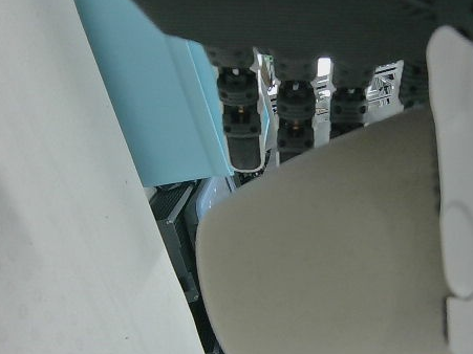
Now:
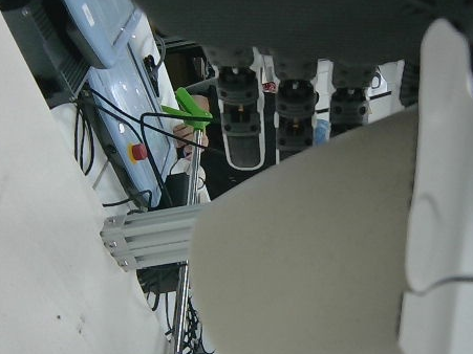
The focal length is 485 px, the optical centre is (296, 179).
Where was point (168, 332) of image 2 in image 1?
out of view
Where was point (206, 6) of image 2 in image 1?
on the gripper
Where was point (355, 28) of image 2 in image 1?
on the gripper
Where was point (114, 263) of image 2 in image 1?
out of view
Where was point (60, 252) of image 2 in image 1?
out of view
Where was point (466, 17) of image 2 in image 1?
on the gripper
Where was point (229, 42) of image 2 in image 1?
on the gripper
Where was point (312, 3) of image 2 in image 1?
on the gripper
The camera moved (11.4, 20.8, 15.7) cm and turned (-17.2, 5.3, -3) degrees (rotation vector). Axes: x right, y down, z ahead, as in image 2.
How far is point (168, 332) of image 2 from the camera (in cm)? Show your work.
Same point in image 1: out of view, so can't triangulate
Depth by eye ≈ 80.1 cm
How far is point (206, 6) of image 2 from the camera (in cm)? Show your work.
Same point in image 1: it moves with the camera, so can't triangulate
Depth by eye ≈ 8.4 cm
